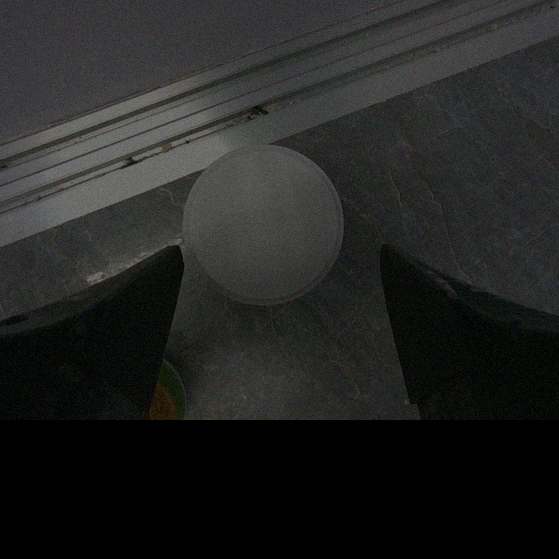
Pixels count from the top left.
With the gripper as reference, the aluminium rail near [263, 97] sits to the left.
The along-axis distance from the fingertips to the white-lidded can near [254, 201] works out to 1.0 cm.
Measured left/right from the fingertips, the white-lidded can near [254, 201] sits 1.0 cm left.
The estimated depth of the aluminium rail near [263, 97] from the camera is 24.0 cm.
